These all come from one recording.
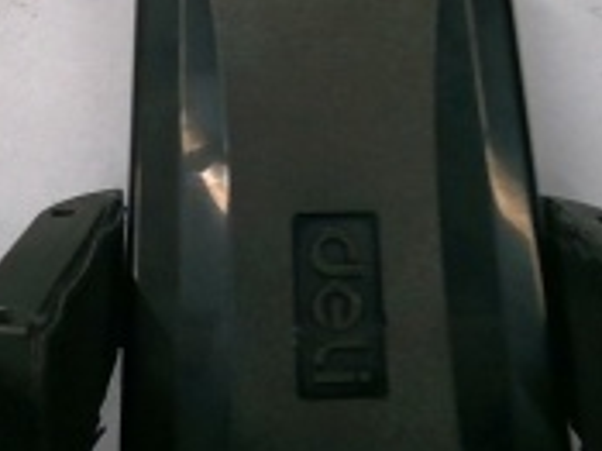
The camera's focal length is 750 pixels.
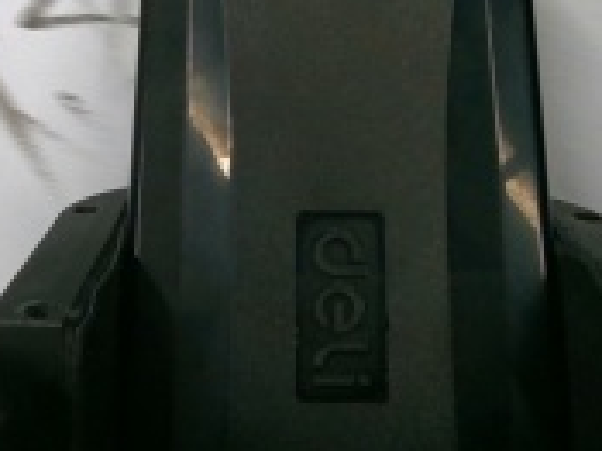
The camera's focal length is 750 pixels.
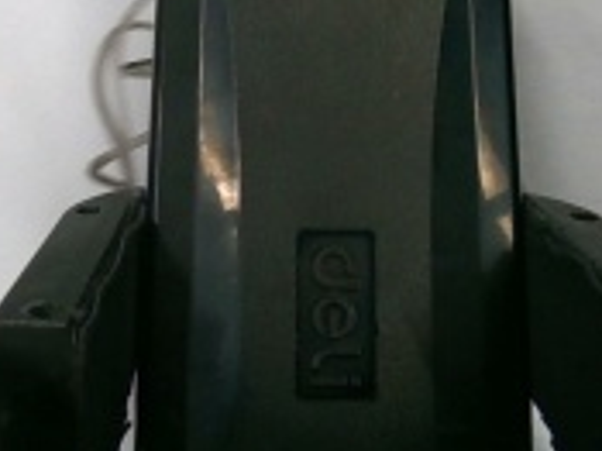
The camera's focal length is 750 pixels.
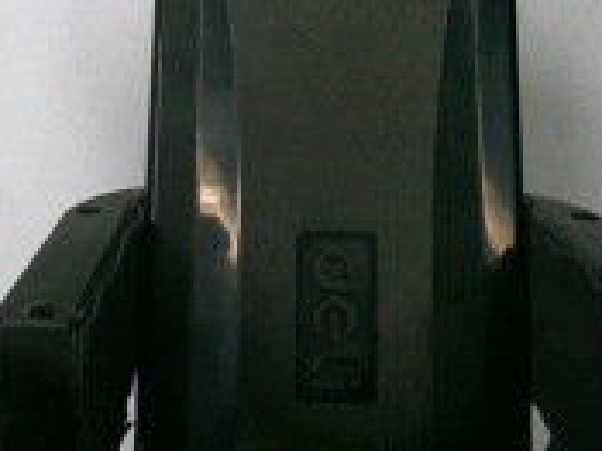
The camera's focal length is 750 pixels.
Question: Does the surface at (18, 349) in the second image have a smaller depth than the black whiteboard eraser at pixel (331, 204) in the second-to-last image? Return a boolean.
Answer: true

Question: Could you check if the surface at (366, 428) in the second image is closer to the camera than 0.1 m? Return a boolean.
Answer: true

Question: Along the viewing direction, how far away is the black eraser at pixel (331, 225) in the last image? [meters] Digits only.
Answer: 0.082

